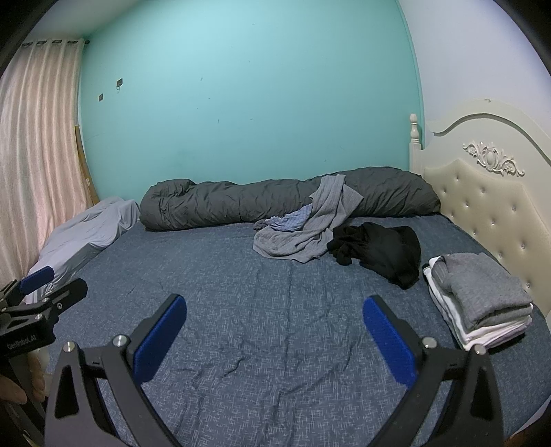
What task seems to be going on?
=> Someone seems to be folding and stacking laundry using hand-held grippers.
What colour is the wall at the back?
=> Light turquoise
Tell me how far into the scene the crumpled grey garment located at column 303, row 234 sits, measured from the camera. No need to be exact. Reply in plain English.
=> It's 92 cm away.
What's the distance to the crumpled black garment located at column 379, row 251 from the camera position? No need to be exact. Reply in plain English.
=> I'd say 64 cm.
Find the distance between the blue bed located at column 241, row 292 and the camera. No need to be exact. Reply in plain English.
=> Its depth is about 65 cm.
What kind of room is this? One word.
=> Bedroom
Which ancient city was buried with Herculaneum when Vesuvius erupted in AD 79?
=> Pompeii was buried along with Herculaneum in that eruption.
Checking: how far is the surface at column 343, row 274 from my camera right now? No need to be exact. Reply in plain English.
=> Roughly 68 cm.
